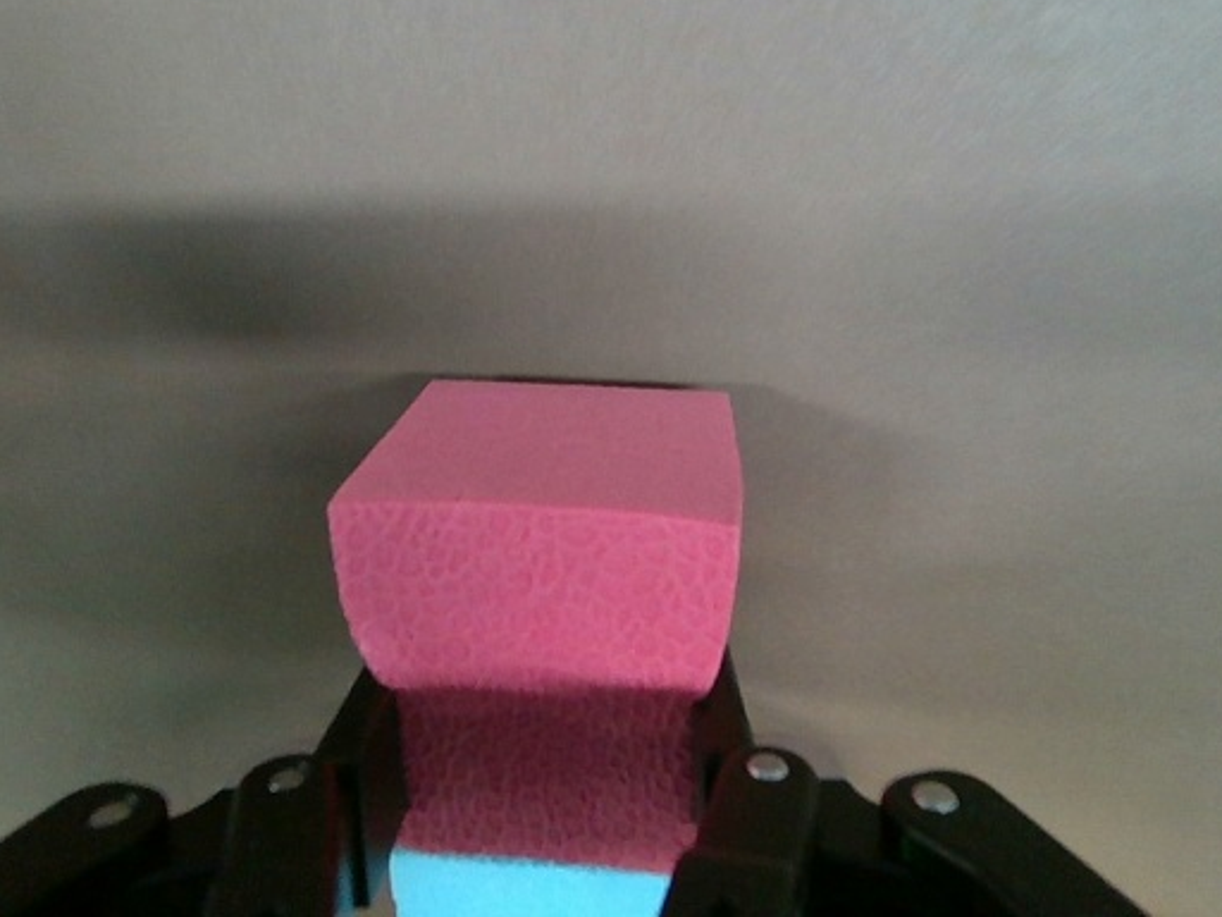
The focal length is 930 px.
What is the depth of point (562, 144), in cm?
18.7
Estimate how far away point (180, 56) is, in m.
0.192
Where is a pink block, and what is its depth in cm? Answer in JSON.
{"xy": [535, 536], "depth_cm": 12.4}
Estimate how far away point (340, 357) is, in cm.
20.5
